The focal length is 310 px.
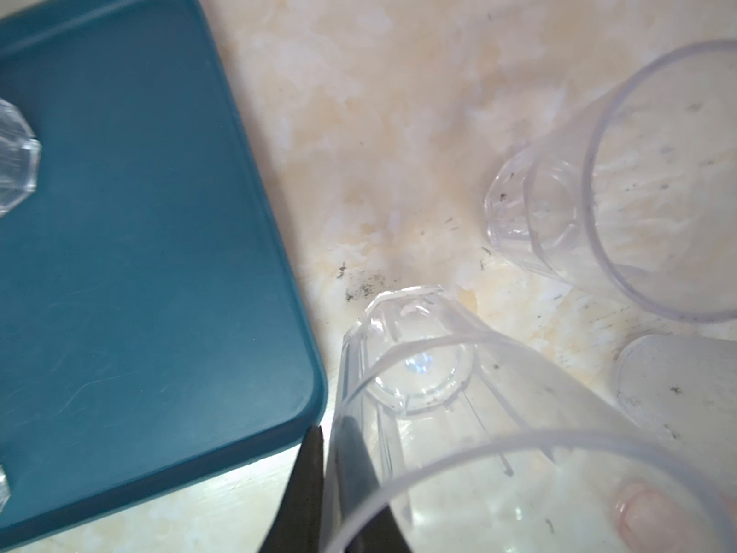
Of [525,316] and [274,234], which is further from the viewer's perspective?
[525,316]

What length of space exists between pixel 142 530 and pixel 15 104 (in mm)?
261

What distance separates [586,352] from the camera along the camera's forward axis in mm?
212

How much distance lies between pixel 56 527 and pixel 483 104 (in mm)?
362

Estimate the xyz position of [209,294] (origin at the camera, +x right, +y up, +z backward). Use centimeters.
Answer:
(-9.9, -1.0, -18.1)

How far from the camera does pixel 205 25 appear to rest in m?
0.167

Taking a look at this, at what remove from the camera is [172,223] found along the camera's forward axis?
0.175 m

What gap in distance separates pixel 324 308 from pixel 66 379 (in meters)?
0.167

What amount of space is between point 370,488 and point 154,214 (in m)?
0.183

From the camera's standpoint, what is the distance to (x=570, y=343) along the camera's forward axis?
0.211 m

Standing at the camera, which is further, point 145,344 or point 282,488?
point 282,488

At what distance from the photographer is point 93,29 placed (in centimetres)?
16.1

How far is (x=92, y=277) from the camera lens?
0.563 feet

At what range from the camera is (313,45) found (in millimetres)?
179

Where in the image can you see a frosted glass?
(707, 383)

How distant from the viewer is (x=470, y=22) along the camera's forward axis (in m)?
0.188

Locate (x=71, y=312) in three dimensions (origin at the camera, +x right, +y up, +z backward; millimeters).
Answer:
(-184, -21, -172)

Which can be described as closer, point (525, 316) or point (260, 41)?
point (260, 41)
